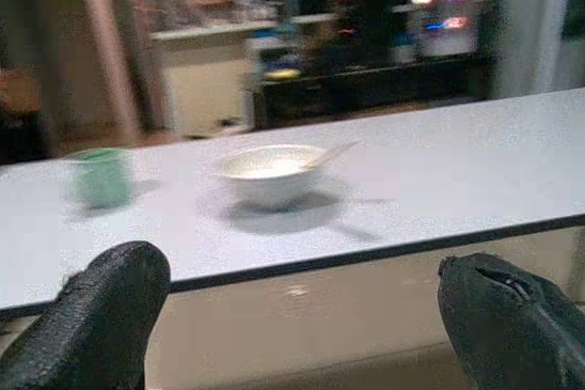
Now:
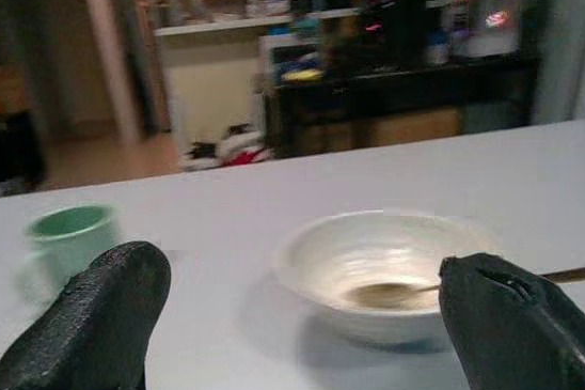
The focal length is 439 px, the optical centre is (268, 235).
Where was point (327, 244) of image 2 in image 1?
[264, 160]
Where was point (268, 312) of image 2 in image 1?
[227, 203]
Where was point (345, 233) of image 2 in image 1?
[276, 154]
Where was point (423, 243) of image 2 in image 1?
[322, 156]
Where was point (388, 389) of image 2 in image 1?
[288, 226]
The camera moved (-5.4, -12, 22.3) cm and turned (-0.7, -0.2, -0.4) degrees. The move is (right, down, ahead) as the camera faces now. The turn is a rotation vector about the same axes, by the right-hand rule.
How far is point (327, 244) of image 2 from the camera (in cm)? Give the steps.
Match in image 1: (264, 160)
Lens distortion: small
Corrected for the turn = (264, 160) rotated by (0.7, 0.2, 0.4) degrees = (266, 154)
Parallax in y = 154 - 244 = -90 px
Pixels from centre = 154 - 235 = -81 px
Depth = (focal length * move down - pixels from centre * move ahead) / parallax = (439 * (-12) - (-81) * 22.3) / (-90) = (-5268 - (-1806.3)) / (-90) = -3461.7 / (-90) = 38.5 cm
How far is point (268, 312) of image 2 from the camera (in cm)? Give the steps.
Match in image 1: (227, 203)
Lens distortion: small
Corrected for the turn = (227, 203) rotated by (0.7, 0.2, 0.4) degrees = (229, 197)
Parallax in y = 197 - 312 = -115 px
Pixels from centre = 197 - 235 = -38 px
Depth = (focal length * move down - pixels from centre * move ahead) / parallax = (439 * (-12) - (-38) * 22.3) / (-115) = (-5268 - (-847.4)) / (-115) = -4420.6 / (-115) = 38.4 cm
